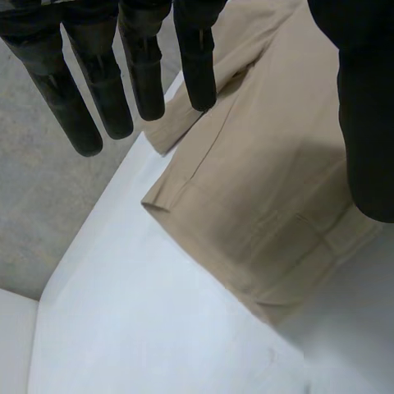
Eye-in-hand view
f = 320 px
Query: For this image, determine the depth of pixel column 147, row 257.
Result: 32.2 centimeters
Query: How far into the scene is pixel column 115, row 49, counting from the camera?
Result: 62.2 centimeters
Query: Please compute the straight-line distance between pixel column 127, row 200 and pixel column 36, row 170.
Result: 25.1 centimeters
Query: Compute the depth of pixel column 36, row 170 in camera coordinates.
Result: 62.2 centimeters
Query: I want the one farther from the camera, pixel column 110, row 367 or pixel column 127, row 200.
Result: Pixel column 127, row 200
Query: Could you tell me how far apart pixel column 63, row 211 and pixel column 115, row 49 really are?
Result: 33.6 centimeters
